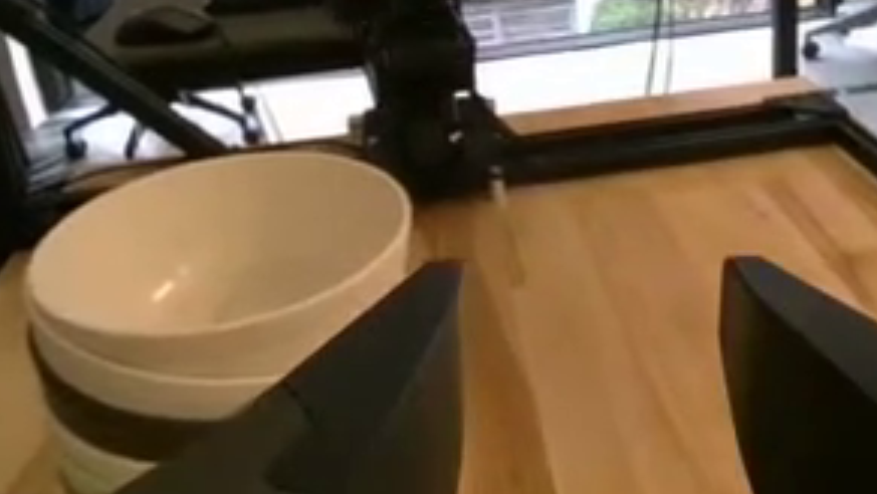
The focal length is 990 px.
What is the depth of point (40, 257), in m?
0.383
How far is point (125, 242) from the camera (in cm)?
42.1
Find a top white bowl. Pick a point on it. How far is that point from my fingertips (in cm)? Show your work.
Where the fingertips would meet: pixel (607, 299), depth ≈ 10.9 cm
Top white bowl: pixel (203, 275), depth ≈ 44.0 cm
Forward = object depth − fingertip depth = 44.0 − 10.9 = 33.1 cm
Right of the fingertips ≈ -14.9 cm
Down from the fingertips ≈ 4.6 cm
Total distance = √(forward² + right² + down²) = √(33.1² + (-14.9)² + 4.6²) = 36.6 cm
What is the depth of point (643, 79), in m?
3.578
